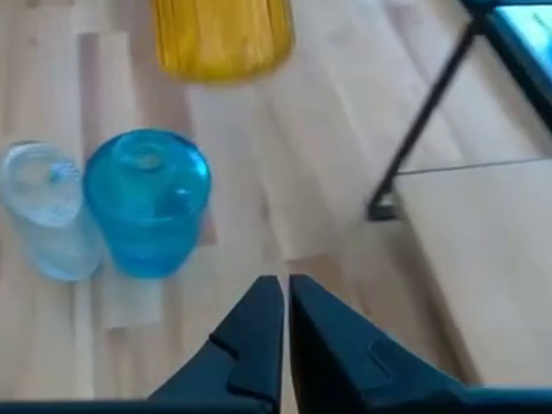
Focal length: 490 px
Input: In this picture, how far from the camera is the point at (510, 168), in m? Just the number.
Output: 0.371
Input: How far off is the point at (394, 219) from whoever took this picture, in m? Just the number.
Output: 0.380
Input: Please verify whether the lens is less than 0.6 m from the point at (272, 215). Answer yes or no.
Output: Yes.
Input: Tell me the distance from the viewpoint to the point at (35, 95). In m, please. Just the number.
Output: 0.384
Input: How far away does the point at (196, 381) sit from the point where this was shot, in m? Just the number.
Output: 0.061
